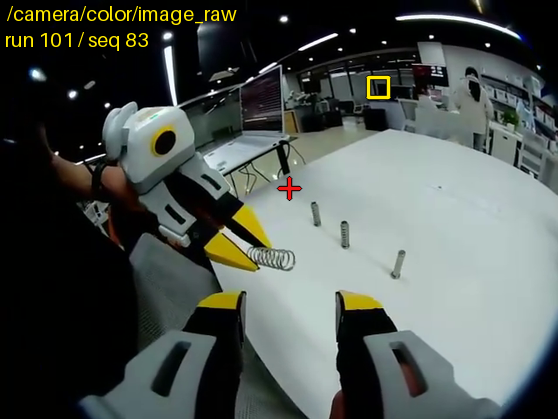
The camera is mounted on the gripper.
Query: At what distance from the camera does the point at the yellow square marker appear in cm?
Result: about 368.3 centimeters
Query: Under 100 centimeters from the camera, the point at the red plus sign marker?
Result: yes
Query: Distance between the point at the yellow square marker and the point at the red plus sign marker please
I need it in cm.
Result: about 517.1 centimeters
